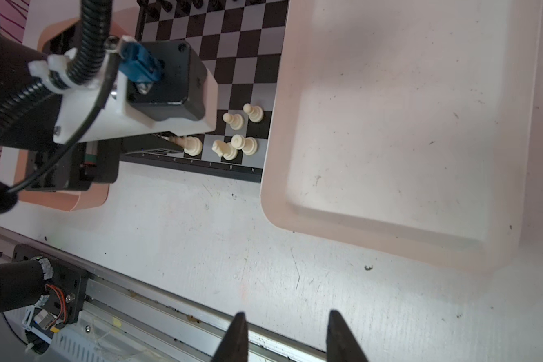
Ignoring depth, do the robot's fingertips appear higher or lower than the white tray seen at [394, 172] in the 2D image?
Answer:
The robot's fingertips are lower in the 2D image.
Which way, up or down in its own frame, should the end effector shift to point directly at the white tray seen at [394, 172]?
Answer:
You'd move down.
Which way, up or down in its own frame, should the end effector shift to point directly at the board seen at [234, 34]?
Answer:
Shift up.
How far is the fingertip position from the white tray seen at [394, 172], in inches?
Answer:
7.1 inches in a straight line.
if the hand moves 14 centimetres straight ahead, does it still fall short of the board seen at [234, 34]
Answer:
Yes.
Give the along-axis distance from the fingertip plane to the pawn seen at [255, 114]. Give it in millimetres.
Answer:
I'd say 208 millimetres.
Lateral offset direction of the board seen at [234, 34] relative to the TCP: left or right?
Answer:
Looks like left.
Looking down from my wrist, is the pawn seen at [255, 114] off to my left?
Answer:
Yes.
